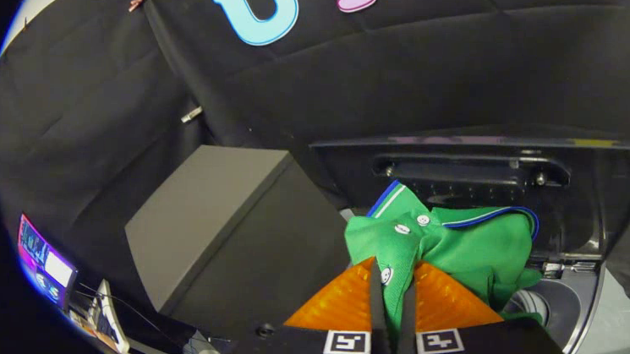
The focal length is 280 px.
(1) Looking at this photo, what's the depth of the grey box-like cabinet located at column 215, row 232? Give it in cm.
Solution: 33.8 cm.
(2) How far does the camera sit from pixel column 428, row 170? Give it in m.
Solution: 0.258 m.
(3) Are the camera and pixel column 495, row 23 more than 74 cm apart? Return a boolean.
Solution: False
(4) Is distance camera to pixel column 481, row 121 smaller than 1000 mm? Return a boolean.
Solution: True
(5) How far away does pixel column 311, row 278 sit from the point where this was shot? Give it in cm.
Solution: 44.9 cm.
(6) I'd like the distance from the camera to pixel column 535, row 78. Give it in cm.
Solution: 45.1 cm.
